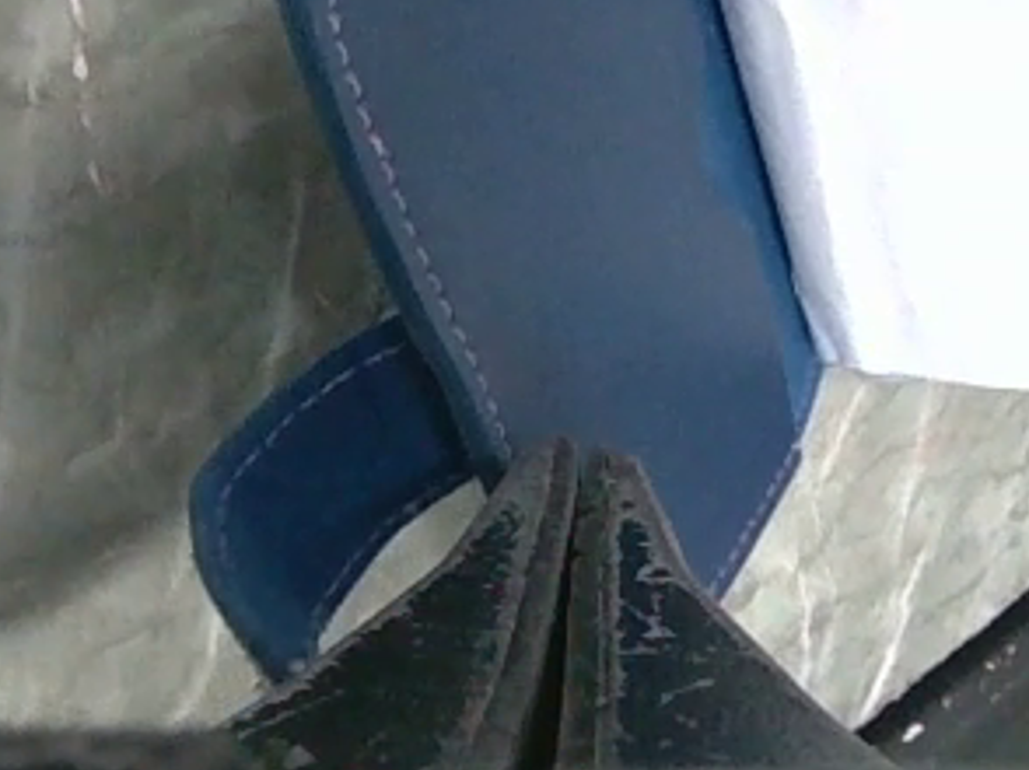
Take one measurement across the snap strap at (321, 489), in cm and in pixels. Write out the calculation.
Actual size ≈ 1.9 cm
Endpoints: (245, 419), (384, 547)
Size in the image = √((384 − 245)² + (547 − 419)²) = 189 px
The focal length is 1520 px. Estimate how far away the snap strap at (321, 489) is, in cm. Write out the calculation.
Distance = focal length × actual size ÷ size in the image = 1520 × 1.9 ÷ 189 = 15.3 cm
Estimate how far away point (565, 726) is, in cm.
8.1
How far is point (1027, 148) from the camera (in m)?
0.18
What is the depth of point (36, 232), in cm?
14.8
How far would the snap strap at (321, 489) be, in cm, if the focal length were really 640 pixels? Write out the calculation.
Distance = focal length × actual size ÷ size in the image = 640 × 1.9 ÷ 189 = 6.4 cm
